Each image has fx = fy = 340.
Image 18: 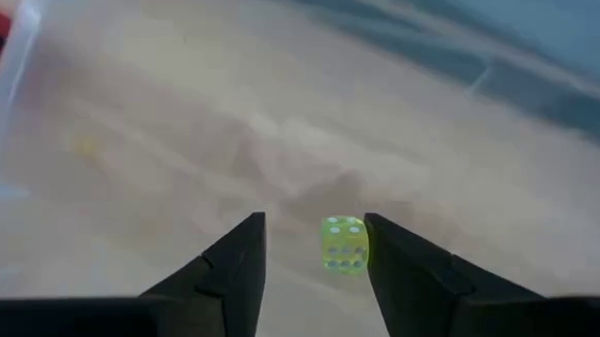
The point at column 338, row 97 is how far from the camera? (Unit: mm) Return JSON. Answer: {"estimate_mm": 267}
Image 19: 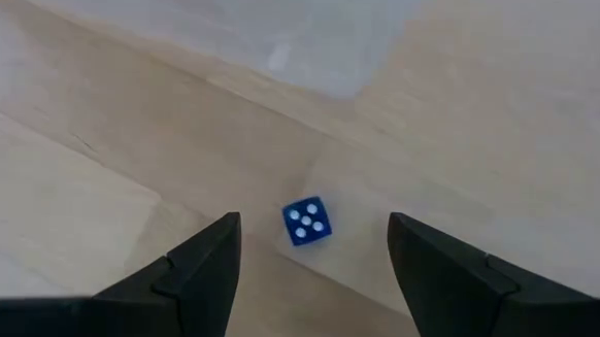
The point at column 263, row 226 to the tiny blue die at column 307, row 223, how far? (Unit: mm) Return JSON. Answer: {"estimate_mm": 20}
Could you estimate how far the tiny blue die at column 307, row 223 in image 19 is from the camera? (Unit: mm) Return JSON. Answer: {"estimate_mm": 115}
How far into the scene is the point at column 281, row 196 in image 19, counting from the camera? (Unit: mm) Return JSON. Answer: {"estimate_mm": 127}
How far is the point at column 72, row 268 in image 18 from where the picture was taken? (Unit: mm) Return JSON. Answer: {"estimate_mm": 285}
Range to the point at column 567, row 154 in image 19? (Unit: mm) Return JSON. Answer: {"estimate_mm": 125}
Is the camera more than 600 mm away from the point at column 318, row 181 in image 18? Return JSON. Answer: {"estimate": false}
